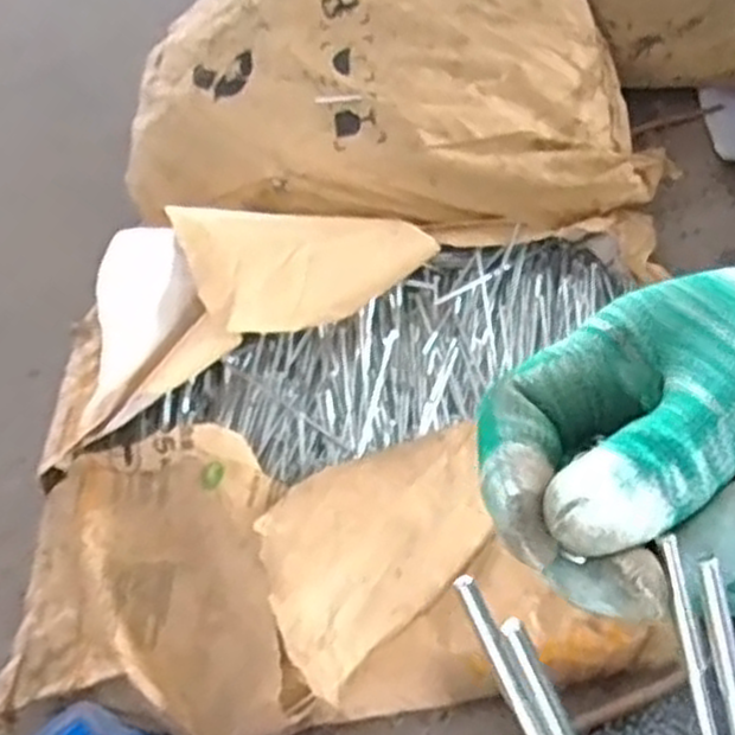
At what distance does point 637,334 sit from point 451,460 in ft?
1.914

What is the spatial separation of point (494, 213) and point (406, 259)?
0.110 meters

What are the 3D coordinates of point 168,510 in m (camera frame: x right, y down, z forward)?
(-0.170, 0.127, 0.886)

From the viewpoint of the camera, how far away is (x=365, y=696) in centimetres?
79.7

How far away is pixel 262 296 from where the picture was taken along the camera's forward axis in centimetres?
85.4

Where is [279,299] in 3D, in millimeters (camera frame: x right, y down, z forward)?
(-74, -66, 861)

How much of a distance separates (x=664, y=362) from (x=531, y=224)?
2.321 ft

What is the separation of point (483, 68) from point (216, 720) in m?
0.647

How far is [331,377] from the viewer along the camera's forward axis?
0.926 metres

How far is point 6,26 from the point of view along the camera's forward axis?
1.401 metres

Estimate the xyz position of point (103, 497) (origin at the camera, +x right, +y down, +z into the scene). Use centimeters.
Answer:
(-23.0, 11.5, 90.1)

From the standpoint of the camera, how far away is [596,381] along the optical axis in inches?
9.25

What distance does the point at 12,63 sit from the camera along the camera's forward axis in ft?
4.542

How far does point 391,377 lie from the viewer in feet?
2.995

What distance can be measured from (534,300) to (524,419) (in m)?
0.725

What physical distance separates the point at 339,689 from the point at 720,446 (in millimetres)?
648

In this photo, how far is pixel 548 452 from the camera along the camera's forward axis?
0.231 meters

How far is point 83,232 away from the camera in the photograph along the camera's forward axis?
1.292 meters
